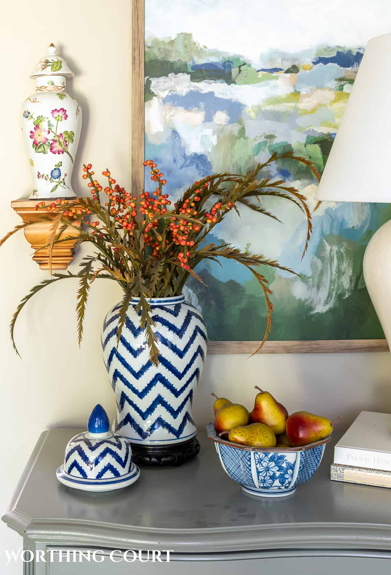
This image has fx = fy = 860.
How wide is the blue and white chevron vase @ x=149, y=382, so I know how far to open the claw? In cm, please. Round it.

About 17 centimeters.

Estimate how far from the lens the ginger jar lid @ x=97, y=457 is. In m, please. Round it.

1.49 meters or so.

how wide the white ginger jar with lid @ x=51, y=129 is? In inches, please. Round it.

Somewhere near 5 inches.

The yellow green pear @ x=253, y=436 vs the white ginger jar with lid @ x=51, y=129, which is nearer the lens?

The yellow green pear is nearer the lens.

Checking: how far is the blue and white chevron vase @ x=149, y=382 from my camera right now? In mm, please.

About 1589 millimeters from the camera.

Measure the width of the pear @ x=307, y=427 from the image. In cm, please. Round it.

Roughly 6 centimeters.

